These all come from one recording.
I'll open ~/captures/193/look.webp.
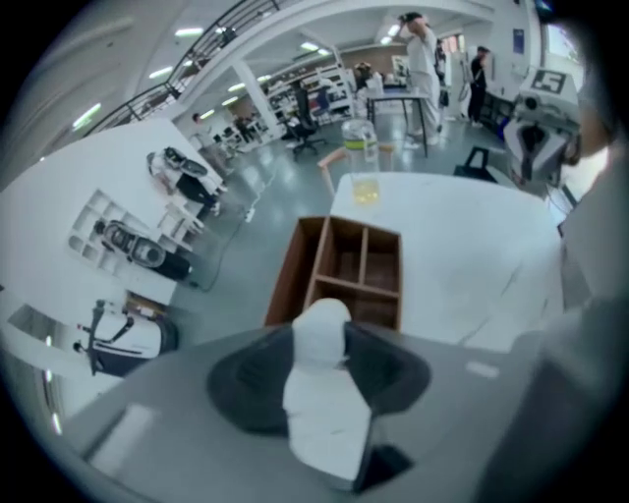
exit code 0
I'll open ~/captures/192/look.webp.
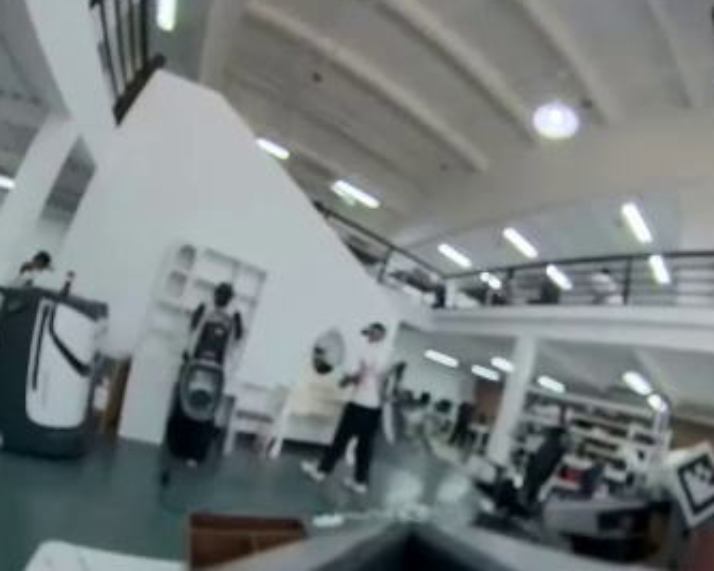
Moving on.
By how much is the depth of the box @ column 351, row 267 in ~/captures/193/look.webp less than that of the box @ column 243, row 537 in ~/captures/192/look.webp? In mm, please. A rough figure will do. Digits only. 87
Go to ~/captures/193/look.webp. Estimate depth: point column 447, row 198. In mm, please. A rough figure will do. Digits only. 278
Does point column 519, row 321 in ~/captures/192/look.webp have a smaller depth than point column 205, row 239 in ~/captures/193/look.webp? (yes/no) no
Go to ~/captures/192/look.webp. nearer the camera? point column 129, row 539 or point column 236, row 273 point column 129, row 539
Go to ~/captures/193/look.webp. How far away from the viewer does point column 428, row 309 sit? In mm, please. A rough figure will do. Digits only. 203
